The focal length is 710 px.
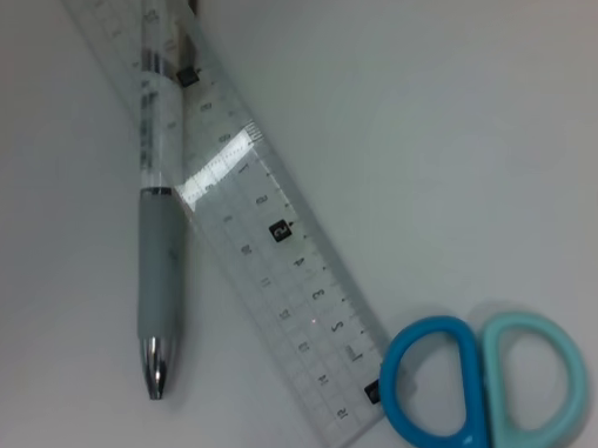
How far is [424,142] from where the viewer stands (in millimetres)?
198

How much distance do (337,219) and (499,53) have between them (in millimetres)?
66

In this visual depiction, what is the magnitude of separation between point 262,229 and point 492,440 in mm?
80

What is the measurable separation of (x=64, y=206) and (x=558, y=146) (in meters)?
0.139

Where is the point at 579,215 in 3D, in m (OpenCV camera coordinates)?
(0.076, -0.002, 0.191)

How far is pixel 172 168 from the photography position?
0.196 meters

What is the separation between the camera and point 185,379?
0.192 metres

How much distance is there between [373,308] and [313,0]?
0.092m

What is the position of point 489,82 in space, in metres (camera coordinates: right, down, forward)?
(0.054, -0.040, 0.199)

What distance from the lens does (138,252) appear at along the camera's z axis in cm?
19.5

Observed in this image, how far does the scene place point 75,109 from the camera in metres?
0.207

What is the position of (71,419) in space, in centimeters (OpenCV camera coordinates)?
(-6.0, 5.1, 19.3)

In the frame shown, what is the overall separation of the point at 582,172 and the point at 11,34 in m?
0.169

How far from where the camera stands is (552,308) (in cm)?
18.8

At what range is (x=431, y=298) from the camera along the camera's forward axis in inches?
7.52

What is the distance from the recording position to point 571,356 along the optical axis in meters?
0.183

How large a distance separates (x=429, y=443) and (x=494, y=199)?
67 millimetres

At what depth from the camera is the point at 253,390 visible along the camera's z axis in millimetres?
191
